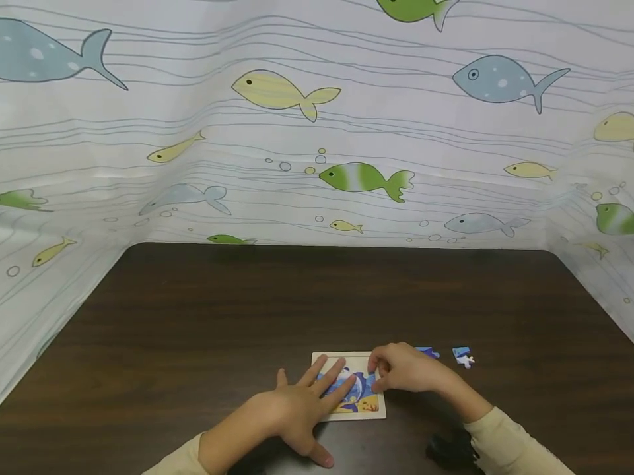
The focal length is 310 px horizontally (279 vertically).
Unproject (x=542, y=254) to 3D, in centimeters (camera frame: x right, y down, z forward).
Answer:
(58.5, 5.0, 72.2)

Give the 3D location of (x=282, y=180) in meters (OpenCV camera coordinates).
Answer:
(-0.060, -0.116, 0.570)

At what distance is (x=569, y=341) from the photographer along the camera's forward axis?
503 mm

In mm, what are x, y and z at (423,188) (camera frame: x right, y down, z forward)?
(199, -103, 550)

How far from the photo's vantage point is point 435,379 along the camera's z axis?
369 mm

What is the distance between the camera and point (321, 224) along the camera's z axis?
0.64 meters

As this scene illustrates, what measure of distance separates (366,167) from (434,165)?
119 millimetres

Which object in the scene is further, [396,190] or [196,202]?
[196,202]

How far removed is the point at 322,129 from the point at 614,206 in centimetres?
56.2

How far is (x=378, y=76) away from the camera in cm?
42.0

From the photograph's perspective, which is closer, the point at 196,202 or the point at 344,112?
the point at 344,112

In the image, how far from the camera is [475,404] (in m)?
0.35

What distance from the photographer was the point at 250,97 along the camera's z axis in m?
0.45

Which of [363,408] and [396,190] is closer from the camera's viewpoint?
[363,408]

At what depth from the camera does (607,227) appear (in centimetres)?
50.6

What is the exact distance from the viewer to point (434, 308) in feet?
1.85

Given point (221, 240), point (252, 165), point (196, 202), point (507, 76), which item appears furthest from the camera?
point (221, 240)

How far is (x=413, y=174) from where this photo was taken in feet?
1.76

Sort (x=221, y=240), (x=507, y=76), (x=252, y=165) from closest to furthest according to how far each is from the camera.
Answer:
(x=507, y=76) → (x=252, y=165) → (x=221, y=240)

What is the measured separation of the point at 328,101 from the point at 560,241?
62.1 centimetres

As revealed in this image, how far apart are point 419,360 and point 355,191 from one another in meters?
0.34

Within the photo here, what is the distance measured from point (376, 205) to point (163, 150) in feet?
1.18

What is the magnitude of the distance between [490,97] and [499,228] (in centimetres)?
29.9
